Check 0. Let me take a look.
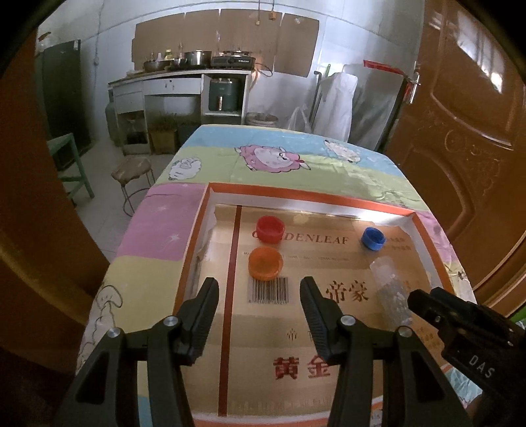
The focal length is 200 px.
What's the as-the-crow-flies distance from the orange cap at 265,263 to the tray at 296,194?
Somewhere around 9.9 cm.
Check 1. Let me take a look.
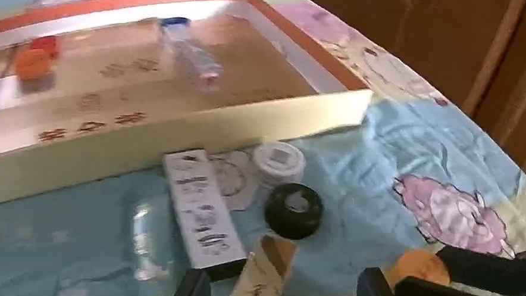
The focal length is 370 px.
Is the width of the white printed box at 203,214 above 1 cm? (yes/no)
Yes.
